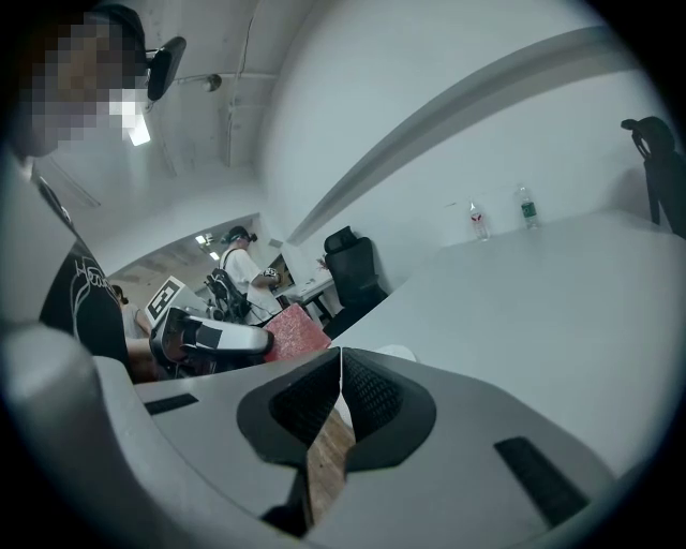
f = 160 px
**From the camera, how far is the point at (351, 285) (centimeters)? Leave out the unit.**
148.6

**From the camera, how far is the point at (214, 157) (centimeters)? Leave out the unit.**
196.6

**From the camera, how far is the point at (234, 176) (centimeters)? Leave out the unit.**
220.0

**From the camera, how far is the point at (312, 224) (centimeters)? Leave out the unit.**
199.8

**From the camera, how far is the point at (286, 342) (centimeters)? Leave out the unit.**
13.1

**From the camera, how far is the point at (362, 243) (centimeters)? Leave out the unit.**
136.5

